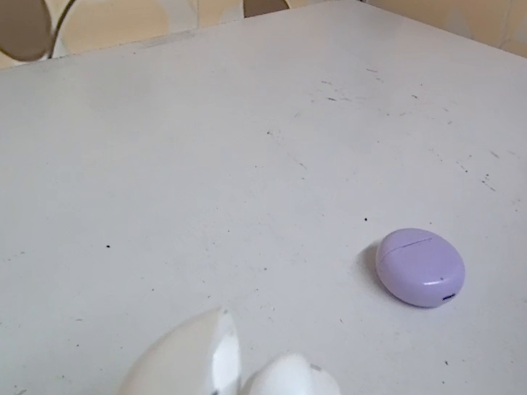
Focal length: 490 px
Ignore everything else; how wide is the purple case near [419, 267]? 4.9 cm
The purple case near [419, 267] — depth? 26.3 cm
